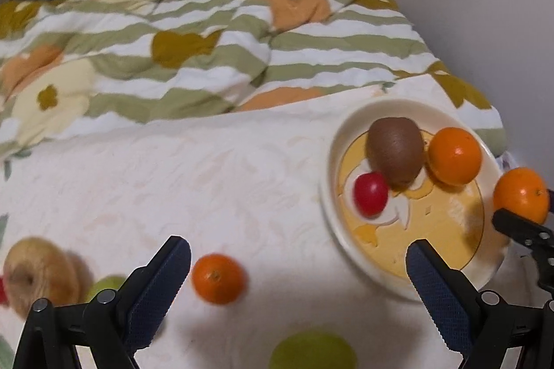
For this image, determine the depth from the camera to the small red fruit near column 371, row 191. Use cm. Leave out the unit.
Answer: 20.8
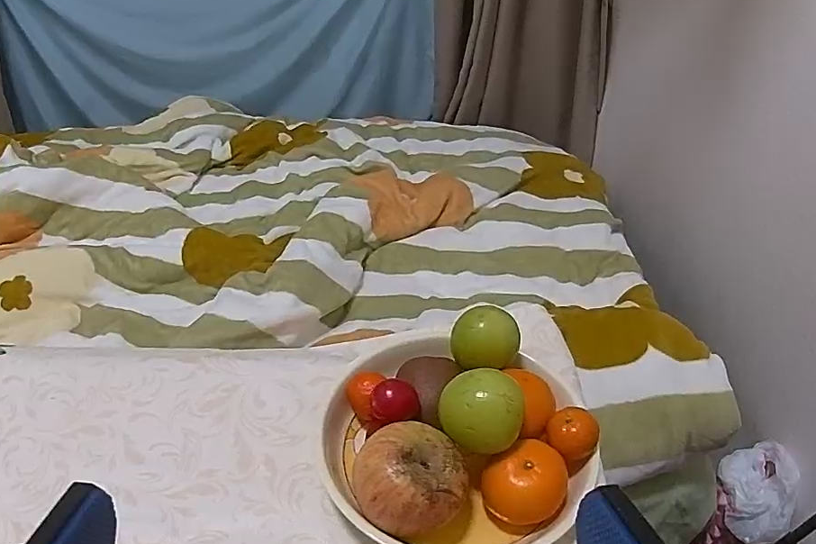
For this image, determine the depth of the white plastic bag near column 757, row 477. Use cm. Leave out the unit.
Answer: 62.6
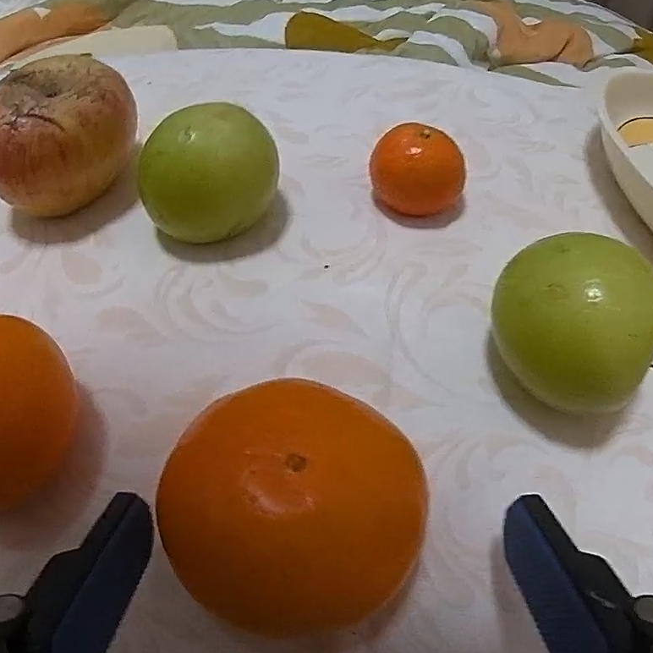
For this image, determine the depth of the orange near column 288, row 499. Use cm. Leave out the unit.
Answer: 9.2
